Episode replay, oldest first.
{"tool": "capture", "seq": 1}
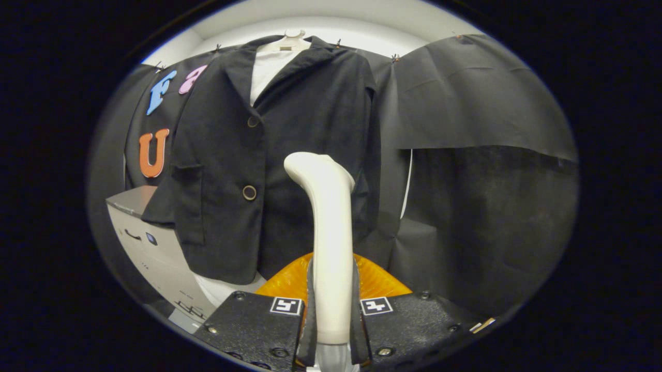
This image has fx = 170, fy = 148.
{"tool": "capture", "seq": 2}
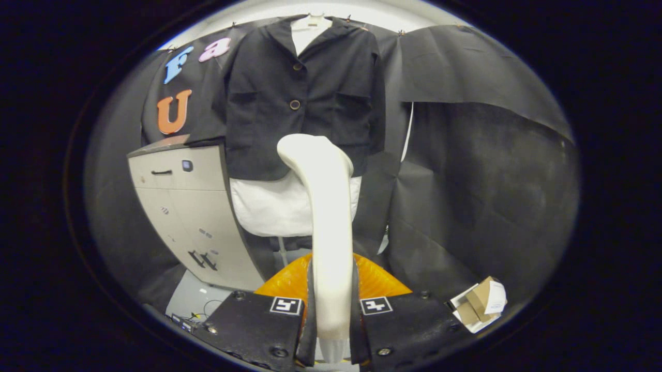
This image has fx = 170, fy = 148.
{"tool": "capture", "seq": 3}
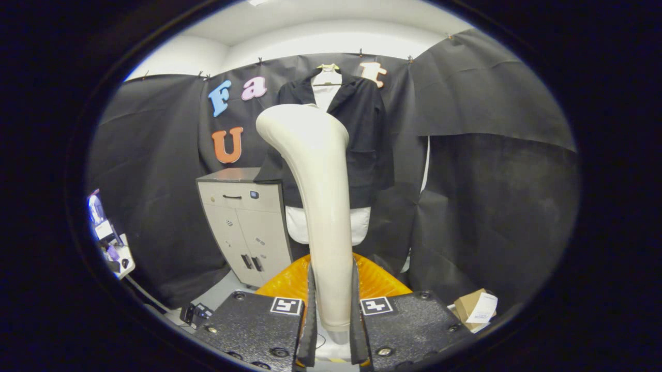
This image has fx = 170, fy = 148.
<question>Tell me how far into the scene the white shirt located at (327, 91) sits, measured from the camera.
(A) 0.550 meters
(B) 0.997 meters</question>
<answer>(A) 0.550 meters</answer>
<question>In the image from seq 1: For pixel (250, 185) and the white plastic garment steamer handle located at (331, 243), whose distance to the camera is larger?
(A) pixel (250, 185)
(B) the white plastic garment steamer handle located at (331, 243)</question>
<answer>(A) pixel (250, 185)</answer>
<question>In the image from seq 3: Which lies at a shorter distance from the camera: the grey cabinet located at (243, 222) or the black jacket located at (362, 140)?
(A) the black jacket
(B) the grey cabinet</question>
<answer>(A) the black jacket</answer>
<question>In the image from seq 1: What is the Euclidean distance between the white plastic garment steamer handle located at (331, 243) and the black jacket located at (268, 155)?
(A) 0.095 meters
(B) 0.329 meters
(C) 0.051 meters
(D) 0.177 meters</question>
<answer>(D) 0.177 meters</answer>
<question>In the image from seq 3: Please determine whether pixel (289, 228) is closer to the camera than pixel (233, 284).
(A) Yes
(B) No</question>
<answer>(A) Yes</answer>
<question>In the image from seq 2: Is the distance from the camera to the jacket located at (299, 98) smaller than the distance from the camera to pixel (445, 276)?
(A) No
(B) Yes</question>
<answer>(B) Yes</answer>
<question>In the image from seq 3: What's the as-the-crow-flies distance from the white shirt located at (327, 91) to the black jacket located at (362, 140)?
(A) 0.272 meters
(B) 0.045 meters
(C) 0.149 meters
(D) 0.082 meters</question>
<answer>(A) 0.272 meters</answer>
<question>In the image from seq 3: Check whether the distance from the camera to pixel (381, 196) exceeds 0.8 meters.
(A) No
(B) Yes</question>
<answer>(B) Yes</answer>
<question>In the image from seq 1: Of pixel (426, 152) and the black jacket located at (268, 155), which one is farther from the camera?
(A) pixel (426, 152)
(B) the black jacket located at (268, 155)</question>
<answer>(A) pixel (426, 152)</answer>
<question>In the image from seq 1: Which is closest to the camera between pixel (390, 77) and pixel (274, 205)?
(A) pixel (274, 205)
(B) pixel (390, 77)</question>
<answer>(A) pixel (274, 205)</answer>
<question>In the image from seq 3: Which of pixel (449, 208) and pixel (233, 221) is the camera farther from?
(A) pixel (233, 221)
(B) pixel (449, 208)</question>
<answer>(B) pixel (449, 208)</answer>
